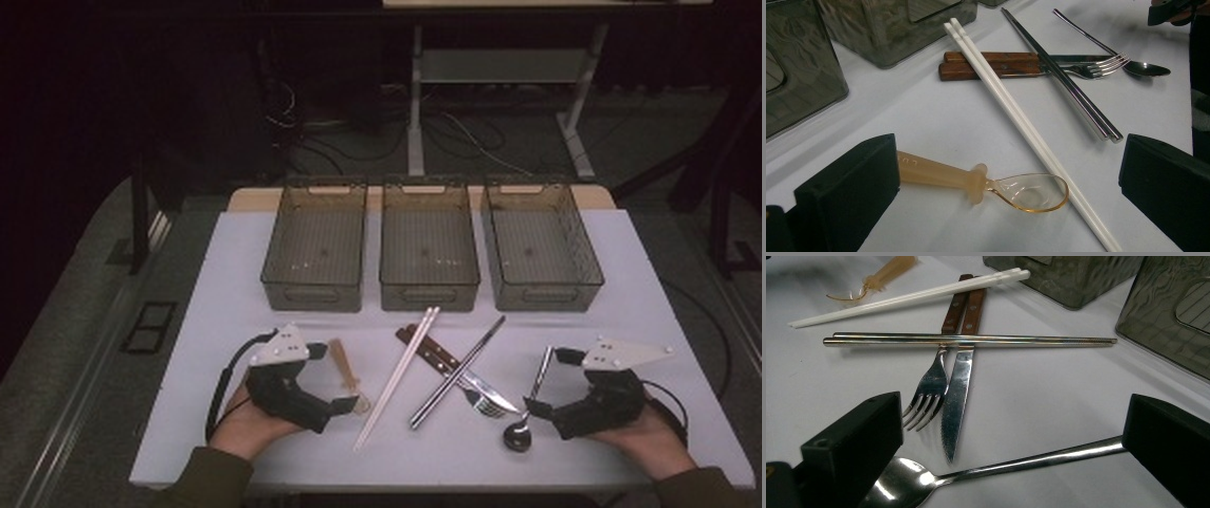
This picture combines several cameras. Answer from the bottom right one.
the steel spoon near (987, 470) distance to camera	13.3cm
the point at (950, 418) observed depth	15.2cm
the point at (1106, 438) compared to the point at (832, 387), nearer	the point at (1106, 438)
closest to lens, the point at (972, 390) or the point at (955, 276)	the point at (972, 390)
depth reading for the point at (1194, 340)	15.4cm
